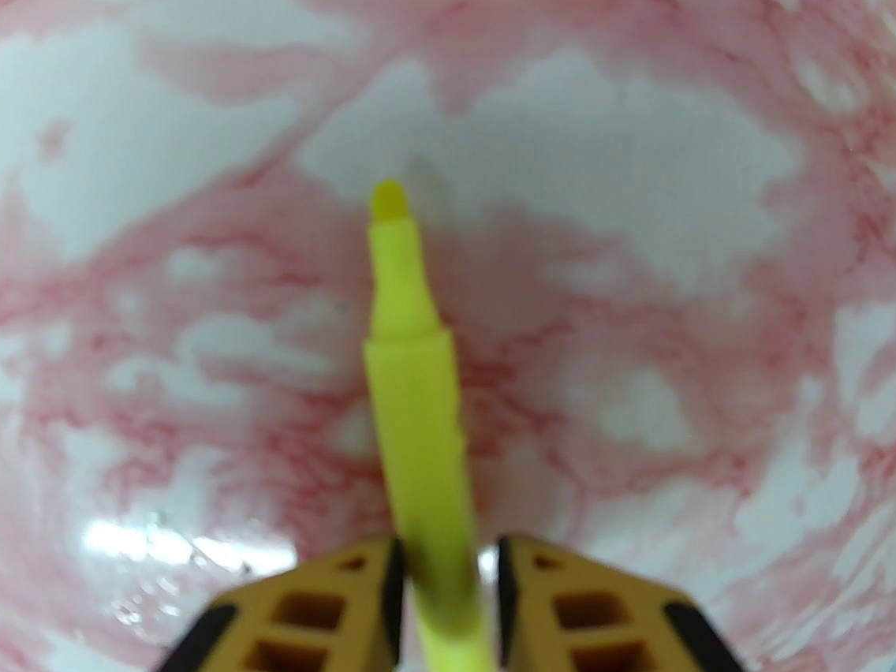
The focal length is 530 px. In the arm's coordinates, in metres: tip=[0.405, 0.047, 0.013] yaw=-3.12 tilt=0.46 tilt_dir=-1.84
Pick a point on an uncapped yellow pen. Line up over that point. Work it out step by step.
Uncapped yellow pen: at (420, 411)
Where the gripper would land: (463, 565)
Gap right in the picture ≈ -0.007 m
Gap up in the picture ≈ 0.032 m
Picture right, in the arm's axes = (cos(yaw), sin(yaw)) = (cos(-3.12), sin(-3.12)) = (-1.000, -0.022)
Picture up, in the arm's axes = (-sin(yaw), cos(yaw)) = (0.022, -1.000)
Move = gap right · picture right + gap up · picture up = -0.007 · (-1.000, -0.022) + 0.032 · (0.022, -1.000) = (0.008, -0.032) m
New position = tip + move = (0.405, 0.047) + (0.008, -0.032) = (0.413, 0.015) m
Length of the move = √(0.008² + (-0.032)²) = 0.033 m
Lined up before the move (within 0.02 m)? 0.033 ≥ 0.02, so no
